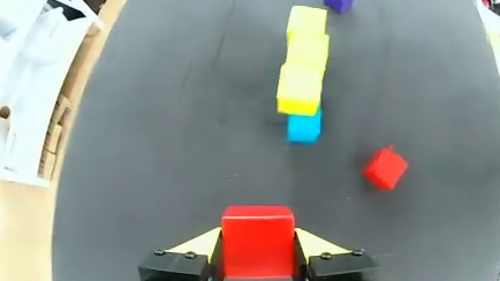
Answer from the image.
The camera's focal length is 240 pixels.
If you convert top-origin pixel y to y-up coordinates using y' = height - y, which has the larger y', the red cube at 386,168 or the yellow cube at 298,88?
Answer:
the yellow cube
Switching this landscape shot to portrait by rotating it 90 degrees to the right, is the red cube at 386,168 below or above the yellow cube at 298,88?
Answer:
below
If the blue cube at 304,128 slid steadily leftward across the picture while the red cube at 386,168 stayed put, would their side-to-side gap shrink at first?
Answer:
no
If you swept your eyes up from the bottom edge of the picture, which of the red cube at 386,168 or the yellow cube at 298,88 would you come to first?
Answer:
the red cube
